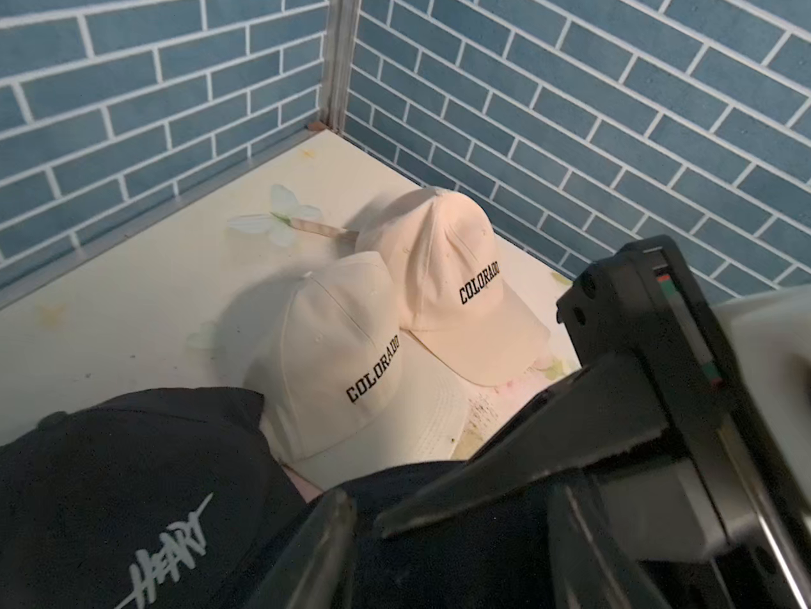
> Distance between end-effector fingertips and the cap at (462, 311)?
423mm
